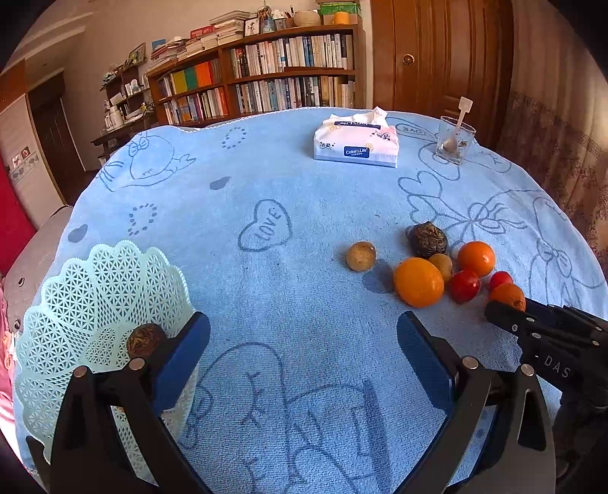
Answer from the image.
Input: Estimate, in the real 3D scene, the distance from pixel (325, 217) to pixel (382, 124).
(A) 0.20 m
(B) 0.29 m
Output: (A)
Input: Estimate, in the real 3D scene, the distance from pixel (149, 281) to pixel (304, 399).
(A) 0.16 m
(B) 0.09 m
Output: (A)
Input: Estimate, in the real 3D scene, the distance from pixel (184, 138) to pixel (261, 81).
(A) 1.77 m
(B) 1.06 m
Output: (B)
Input: Please determine whether pixel (412, 170) is closer to the camera than pixel (184, 138).
(A) No
(B) Yes
Output: (B)
Input: Who's farther from the camera here, pixel (261, 81) or pixel (304, 399)?
(A) pixel (261, 81)
(B) pixel (304, 399)
Output: (A)
Input: Work out how far pixel (325, 217) is from the camera's viewpoint.
(A) 0.17 m
(B) 0.37 m
(C) 0.25 m
Output: (C)
Input: Who's closer to the camera, pixel (149, 281) or pixel (382, 124)?
(A) pixel (382, 124)
(B) pixel (149, 281)
Output: (B)
